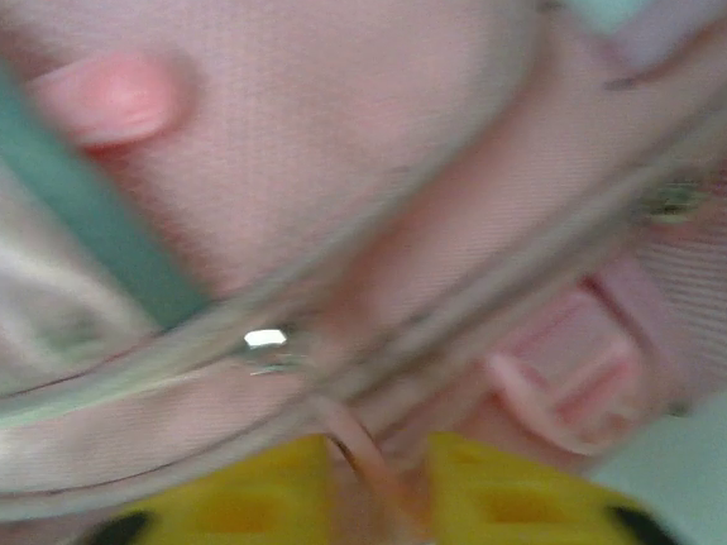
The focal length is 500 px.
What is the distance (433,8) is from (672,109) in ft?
0.154

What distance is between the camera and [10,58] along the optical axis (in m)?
0.084

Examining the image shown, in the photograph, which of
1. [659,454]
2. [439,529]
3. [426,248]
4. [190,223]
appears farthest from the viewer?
[659,454]

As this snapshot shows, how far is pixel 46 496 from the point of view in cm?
8.5

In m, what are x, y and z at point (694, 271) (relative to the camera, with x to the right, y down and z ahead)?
(0.083, 0.000, 0.123)

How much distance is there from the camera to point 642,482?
17.1 cm

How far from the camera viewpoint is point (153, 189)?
83 millimetres

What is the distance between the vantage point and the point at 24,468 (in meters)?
0.084

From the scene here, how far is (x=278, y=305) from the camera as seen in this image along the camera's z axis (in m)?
0.082

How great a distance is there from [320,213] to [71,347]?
46mm

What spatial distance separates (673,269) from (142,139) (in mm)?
123

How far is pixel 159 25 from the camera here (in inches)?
3.28

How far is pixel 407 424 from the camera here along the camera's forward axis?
108mm

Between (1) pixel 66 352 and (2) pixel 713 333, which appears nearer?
(1) pixel 66 352

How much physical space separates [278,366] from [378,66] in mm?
54

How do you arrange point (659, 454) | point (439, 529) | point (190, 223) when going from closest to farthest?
point (439, 529) < point (190, 223) < point (659, 454)

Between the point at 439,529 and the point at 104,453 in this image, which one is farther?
the point at 104,453

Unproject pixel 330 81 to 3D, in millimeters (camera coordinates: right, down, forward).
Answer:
(-6, -32, 84)

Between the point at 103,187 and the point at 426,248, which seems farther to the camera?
the point at 426,248

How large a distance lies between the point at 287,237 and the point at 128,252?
26mm

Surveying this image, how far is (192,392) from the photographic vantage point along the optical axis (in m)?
0.085

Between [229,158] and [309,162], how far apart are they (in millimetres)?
13

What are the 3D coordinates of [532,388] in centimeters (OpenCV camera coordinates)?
(3.8, 2.6, 11.3)
